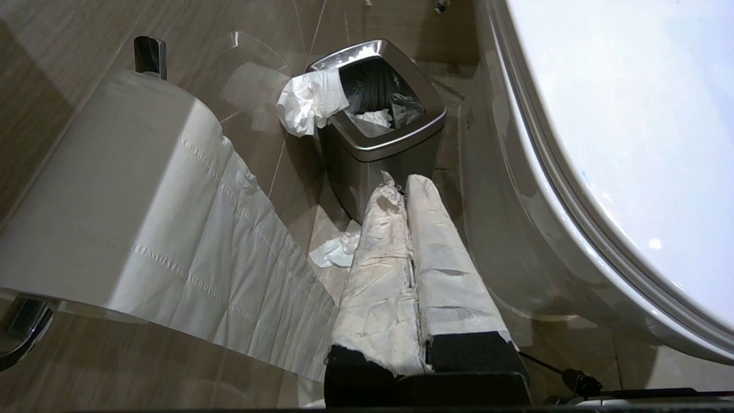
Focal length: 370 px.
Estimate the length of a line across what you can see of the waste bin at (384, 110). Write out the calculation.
True span ~ 22.6 cm
Opposite edges: (322, 153), (429, 81)
Span in pixels = sqrt((429 - 322)**2 + (153 - 81)**2) = 129 px
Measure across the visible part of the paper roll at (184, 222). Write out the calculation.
True span ~ 10.4 cm
Opposite edges: (156, 322), (215, 118)
Span in pixels = sqrt((215 - 156)**2 + (322 - 118)**2) = 212 px
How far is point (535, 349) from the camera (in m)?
0.68
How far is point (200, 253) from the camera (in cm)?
18.5
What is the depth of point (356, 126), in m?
0.62
